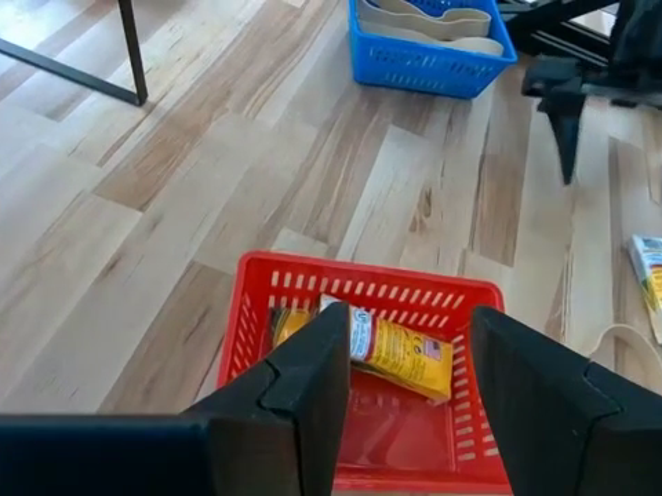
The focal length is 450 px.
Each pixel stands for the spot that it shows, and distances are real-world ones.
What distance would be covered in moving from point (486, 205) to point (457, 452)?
0.202 m

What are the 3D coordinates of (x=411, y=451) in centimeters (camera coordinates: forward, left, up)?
(25.6, -4.7, -11.9)

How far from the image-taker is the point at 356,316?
25.7cm

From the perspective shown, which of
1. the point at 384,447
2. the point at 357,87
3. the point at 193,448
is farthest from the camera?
the point at 357,87

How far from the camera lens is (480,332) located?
0.095 meters

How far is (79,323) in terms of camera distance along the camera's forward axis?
0.267 metres

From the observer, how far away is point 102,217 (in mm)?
305

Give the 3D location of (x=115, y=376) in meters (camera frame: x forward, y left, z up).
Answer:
(0.255, 0.118, -0.071)

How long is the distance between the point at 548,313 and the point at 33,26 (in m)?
0.470

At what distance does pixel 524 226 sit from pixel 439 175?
0.277 feet

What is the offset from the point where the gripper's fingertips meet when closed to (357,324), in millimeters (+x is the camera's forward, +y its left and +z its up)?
(145, 4, -24)

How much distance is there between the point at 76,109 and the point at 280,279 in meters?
0.219

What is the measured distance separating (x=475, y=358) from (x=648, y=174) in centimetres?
45.5

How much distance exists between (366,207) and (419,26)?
204 mm

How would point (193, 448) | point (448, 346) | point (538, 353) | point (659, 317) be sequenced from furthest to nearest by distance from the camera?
1. point (659, 317)
2. point (448, 346)
3. point (538, 353)
4. point (193, 448)

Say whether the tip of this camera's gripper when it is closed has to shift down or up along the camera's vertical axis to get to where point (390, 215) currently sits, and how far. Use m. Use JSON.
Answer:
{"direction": "up", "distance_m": 0.045}

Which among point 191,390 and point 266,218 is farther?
point 266,218

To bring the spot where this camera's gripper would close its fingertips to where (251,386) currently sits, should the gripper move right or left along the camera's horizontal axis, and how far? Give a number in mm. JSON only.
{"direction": "left", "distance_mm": 31}

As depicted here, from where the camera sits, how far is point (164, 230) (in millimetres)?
307

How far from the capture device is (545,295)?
333 mm

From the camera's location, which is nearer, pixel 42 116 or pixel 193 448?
pixel 193 448

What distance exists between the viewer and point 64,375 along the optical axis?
0.252m

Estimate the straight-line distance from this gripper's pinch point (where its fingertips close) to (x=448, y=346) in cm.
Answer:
18.6

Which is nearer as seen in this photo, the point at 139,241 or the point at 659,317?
the point at 139,241

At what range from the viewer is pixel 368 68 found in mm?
403

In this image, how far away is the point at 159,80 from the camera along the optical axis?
1.238ft

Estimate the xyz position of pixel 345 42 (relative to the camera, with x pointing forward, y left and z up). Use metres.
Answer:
(0.450, -0.015, 0.208)
